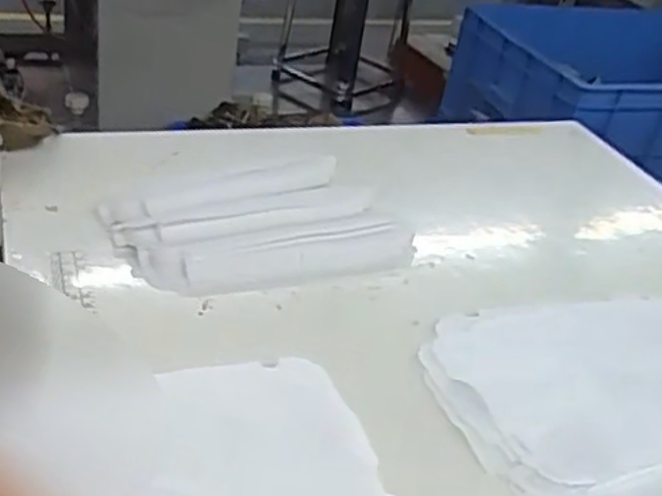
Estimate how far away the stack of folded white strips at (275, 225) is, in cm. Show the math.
Endpoints: (132, 264), (404, 222)
Actual span ≈ 18.4 cm
Span in the image = sqrt((404 - 132)^2 + (264 - 222)^2) = 275 px
Focal length ≈ 800 px
Depth = focal length * actual span / span in the image = 800 * 18.4 / 275 = 53.5 cm
